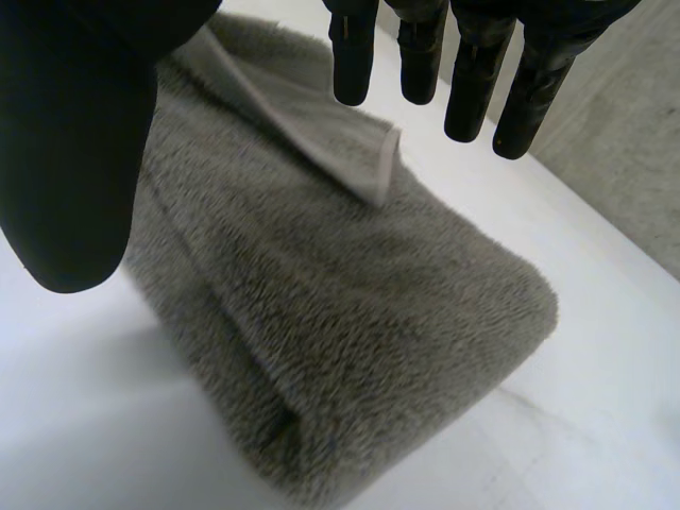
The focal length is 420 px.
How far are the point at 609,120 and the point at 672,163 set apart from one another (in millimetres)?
100

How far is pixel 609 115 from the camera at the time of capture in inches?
23.54

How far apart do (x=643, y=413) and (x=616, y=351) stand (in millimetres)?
56

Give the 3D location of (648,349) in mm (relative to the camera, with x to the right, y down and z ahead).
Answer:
(261, 81, 346)

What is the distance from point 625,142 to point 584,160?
55mm

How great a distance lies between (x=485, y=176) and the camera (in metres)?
0.464

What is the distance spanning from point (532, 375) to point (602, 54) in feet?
1.856

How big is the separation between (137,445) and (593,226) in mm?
588

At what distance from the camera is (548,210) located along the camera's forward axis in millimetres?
495

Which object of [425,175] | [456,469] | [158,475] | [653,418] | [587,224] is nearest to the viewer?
[158,475]

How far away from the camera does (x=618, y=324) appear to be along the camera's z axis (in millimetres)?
353

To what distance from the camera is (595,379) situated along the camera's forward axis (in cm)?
27.2

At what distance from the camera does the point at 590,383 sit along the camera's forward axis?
26.5 cm

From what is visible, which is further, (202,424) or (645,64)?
(645,64)

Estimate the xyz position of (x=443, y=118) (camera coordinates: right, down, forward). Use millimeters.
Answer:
(143, -177, 556)

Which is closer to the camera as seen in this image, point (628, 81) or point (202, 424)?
point (202, 424)

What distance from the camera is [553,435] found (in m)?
0.214

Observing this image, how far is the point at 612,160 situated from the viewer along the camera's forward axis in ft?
1.976

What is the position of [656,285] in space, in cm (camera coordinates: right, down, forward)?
(38.3, 4.0, 49.7)

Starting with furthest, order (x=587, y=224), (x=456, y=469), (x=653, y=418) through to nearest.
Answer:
(x=587, y=224) > (x=653, y=418) > (x=456, y=469)

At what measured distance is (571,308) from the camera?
32.9 cm

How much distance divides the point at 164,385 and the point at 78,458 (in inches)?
1.29
